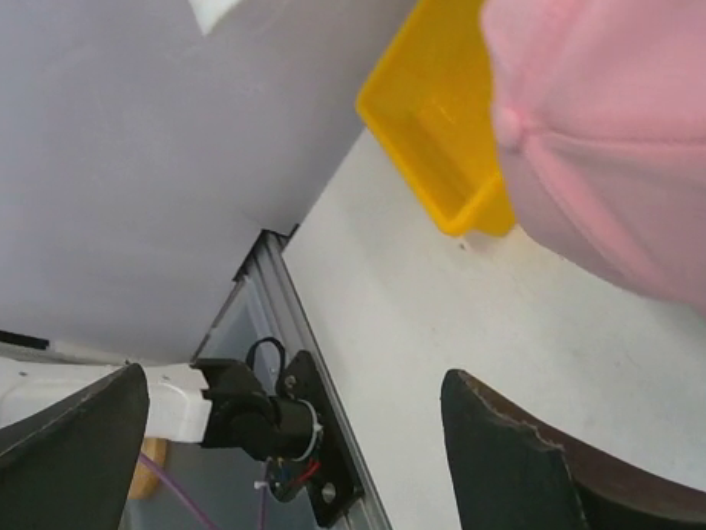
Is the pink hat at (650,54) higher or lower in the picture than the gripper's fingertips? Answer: higher
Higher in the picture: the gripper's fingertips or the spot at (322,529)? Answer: the gripper's fingertips
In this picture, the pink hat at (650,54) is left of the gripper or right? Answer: right
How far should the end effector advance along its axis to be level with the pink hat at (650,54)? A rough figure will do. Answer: 3 inches
